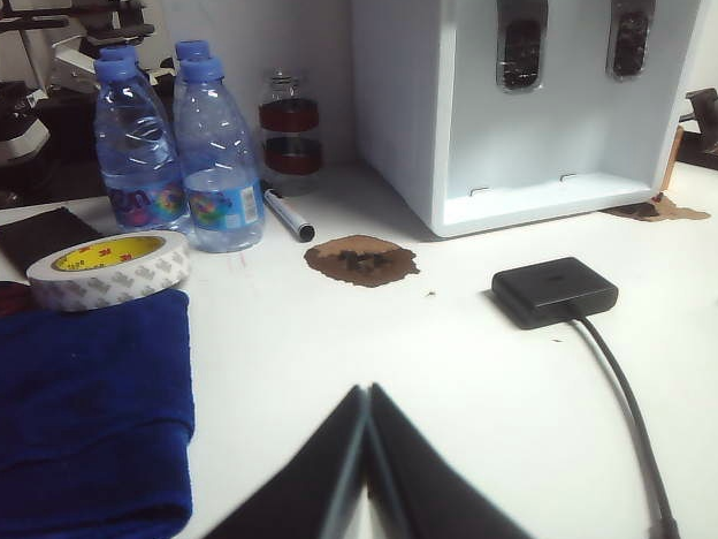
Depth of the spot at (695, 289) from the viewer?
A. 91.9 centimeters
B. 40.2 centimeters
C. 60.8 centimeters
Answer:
B
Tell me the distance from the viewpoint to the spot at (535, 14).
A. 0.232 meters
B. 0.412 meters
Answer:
B
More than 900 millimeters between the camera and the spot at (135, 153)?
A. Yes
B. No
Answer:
B
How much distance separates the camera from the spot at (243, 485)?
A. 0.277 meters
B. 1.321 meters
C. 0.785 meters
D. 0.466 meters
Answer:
A
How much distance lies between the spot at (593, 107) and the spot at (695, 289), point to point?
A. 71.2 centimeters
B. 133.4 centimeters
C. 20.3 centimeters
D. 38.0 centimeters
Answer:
C
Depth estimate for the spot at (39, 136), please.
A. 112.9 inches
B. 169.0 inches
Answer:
A
